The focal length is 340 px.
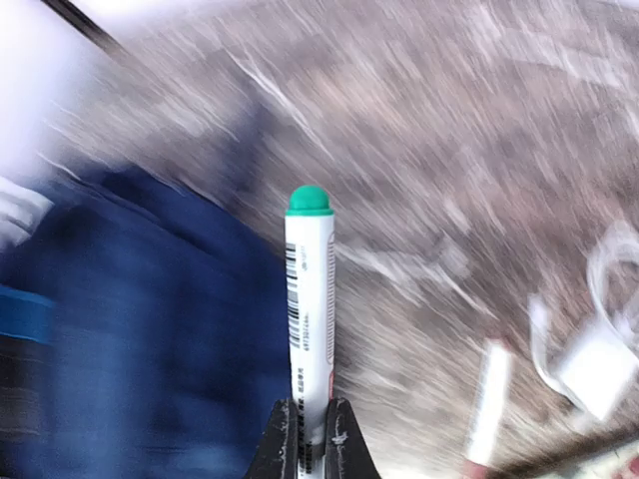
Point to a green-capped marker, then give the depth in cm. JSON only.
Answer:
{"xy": [310, 288], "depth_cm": 8.3}

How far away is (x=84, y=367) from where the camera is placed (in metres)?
0.158

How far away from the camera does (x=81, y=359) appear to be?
0.159 metres

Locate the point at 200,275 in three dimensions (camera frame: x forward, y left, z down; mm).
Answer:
(204, 68, 22)

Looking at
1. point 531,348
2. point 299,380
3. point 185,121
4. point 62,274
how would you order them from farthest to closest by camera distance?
1. point 185,121
2. point 531,348
3. point 62,274
4. point 299,380

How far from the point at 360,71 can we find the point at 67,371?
365mm

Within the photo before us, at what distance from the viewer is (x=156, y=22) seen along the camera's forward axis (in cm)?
54.6

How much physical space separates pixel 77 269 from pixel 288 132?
0.239 m

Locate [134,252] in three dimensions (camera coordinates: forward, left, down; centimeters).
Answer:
(18.4, 10.4, 0.8)

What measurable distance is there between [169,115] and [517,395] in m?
0.500

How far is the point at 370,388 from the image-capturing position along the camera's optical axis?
0.243m

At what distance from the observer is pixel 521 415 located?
196mm

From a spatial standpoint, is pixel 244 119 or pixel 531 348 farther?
pixel 244 119

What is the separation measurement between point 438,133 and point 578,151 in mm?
131

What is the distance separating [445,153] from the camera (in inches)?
10.70

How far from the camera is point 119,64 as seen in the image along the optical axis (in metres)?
0.549

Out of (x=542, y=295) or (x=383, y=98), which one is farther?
(x=383, y=98)

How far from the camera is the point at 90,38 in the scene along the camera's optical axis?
1.890 ft
